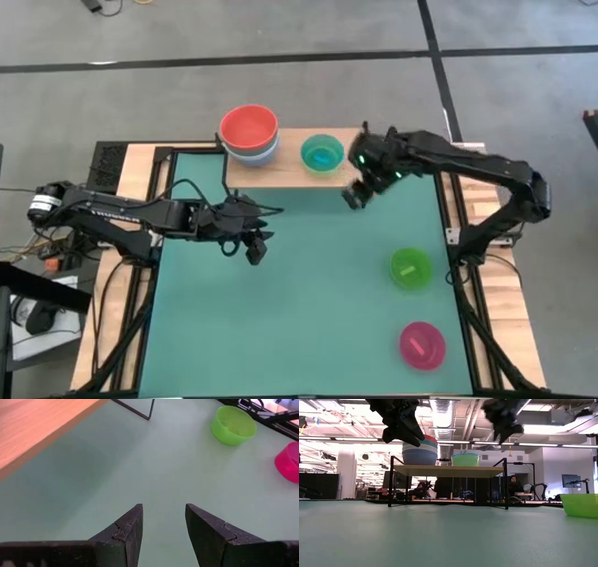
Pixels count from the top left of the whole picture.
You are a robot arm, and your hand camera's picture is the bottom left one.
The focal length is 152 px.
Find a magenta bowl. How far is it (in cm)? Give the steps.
Location: (289, 462)
Opposite edges: (287, 445), (287, 478)
Size in the image = 478 - 445 = 33 px
Physical size ≈ 9.0 cm
Depth = focal length × physical size / size in the image = 152 × 9.0 / 33 = 41.5 cm
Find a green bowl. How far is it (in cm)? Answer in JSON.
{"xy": [234, 424], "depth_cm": 45.7}
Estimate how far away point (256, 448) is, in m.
0.442
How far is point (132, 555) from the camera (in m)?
0.071
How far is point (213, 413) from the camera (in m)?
0.482
